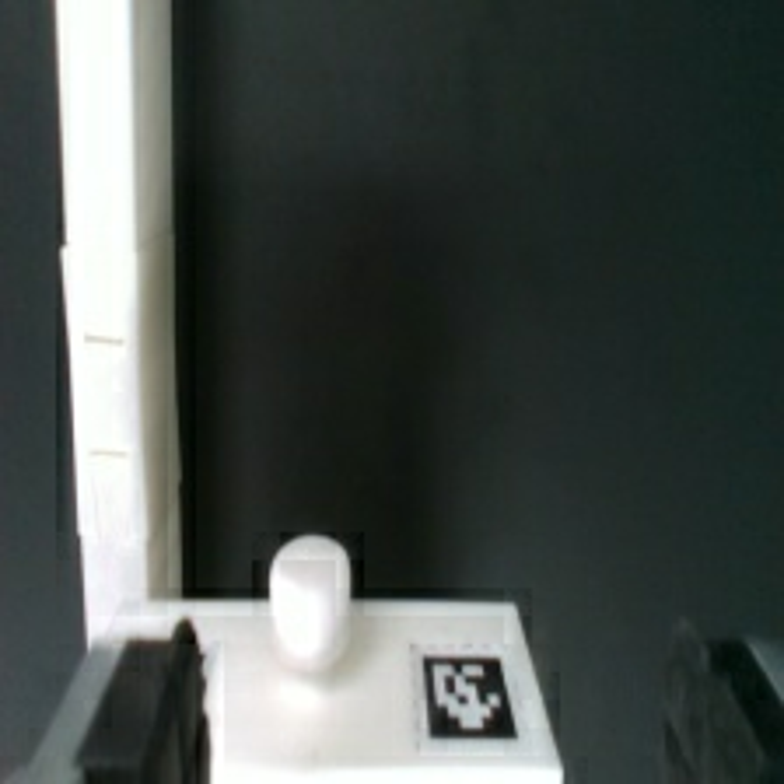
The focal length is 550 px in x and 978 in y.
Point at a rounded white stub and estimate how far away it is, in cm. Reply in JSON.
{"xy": [313, 575], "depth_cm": 12.6}
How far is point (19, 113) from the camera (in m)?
0.180
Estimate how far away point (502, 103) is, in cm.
18.4
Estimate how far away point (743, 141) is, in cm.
18.8
